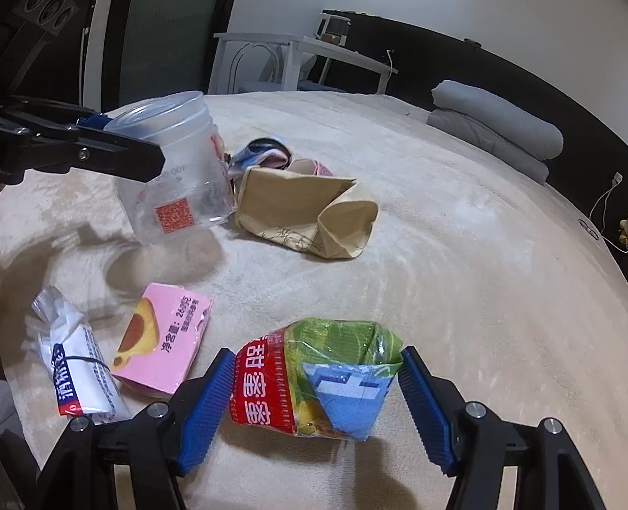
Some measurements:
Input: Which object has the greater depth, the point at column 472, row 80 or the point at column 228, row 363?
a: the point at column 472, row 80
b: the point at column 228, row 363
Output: a: the point at column 472, row 80
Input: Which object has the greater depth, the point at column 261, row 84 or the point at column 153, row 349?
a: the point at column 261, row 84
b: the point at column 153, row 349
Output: a: the point at column 261, row 84
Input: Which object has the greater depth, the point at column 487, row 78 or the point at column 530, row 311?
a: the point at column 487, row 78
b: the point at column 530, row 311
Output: a: the point at column 487, row 78
